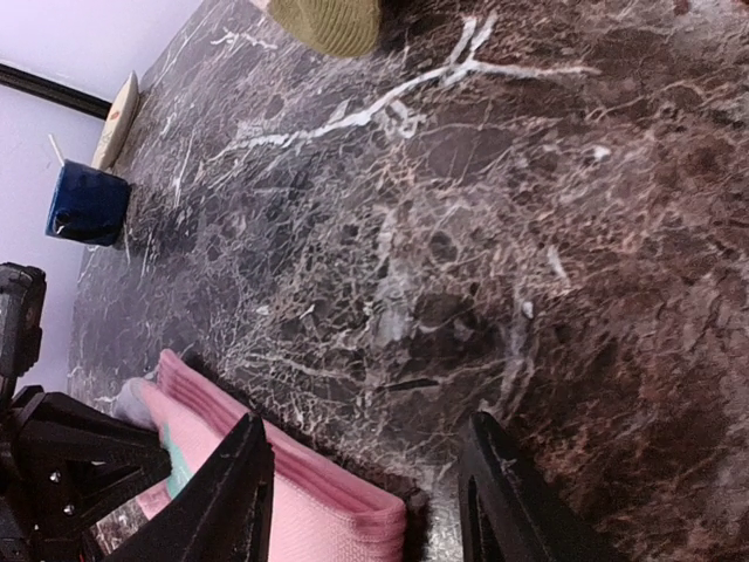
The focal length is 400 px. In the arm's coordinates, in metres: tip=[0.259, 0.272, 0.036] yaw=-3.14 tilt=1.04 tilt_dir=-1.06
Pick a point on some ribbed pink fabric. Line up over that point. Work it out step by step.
Ribbed pink fabric: at (331, 518)
Going straight down, the gripper lands at: (441, 414)
Gap right in the image ≈ -0.030 m
Gap up in the image ≈ -0.034 m
Image right, in the arm's axes = (cos(yaw), sin(yaw)) = (cos(-3.14), sin(-3.14)) = (-1.000, -0.002)
Image up, in the arm's axes = (-sin(yaw), cos(yaw)) = (0.002, -1.000)
Move = gap right × image right + gap up × image up = -0.030 × (-1.000, -0.002) + (-0.034) × (0.002, -1.000) = (0.030, 0.034) m
Target = tip + move = (0.259, 0.272) + (0.030, 0.034) = (0.289, 0.306) m
Distance to move = √(0.030² + 0.034²) = 0.045 m
Lined up before the move (within 0.02 m)? 0.045 ≥ 0.02, so no
